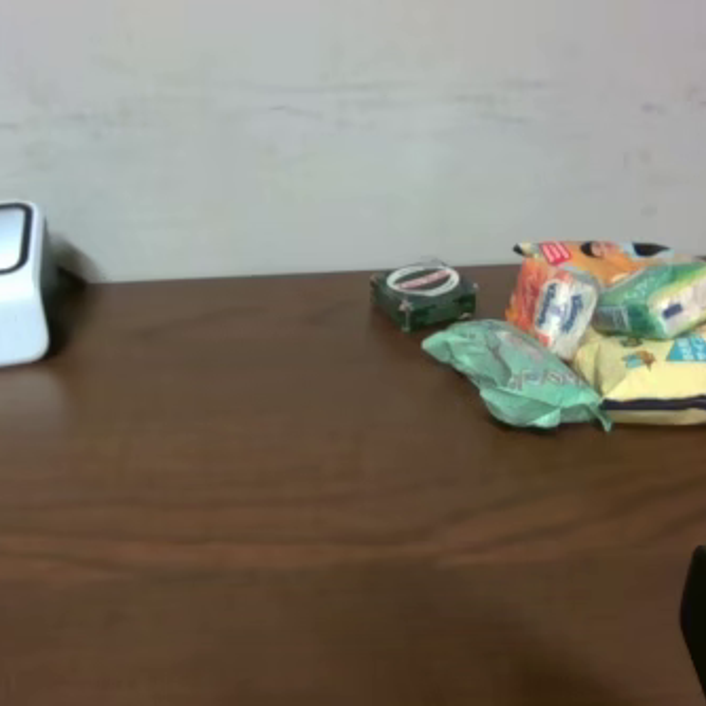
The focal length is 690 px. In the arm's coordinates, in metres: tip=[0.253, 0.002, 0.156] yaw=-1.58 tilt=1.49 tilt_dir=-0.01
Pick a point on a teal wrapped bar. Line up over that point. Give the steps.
Teal wrapped bar: at (514, 375)
Spot straight below the gripper: below the image
Gap right in the image ≈ 0.111 m
Gap up in the image ≈ 0.284 m
Image right, in the arm's axes = (cos(yaw), sin(yaw)) = (cos(-1.58), sin(-1.58)) = (-0.009, -1.000)
Image up, in the arm's axes = (-sin(yaw), cos(yaw)) = (1.000, -0.009)
Move = gap right · image right + gap up · image up = 0.111 · (-0.009, -1.000) + 0.284 · (1.000, -0.009) = (0.283, -0.114) m
Target = tip + move = (0.253, 0.002) + (0.283, -0.114) = (0.536, -0.112) m
Distance to move = √(0.283² + (-0.114)²) = 0.305 m
Lined up to begin with (within 0.02 m)? 0.305 ≥ 0.02, so no
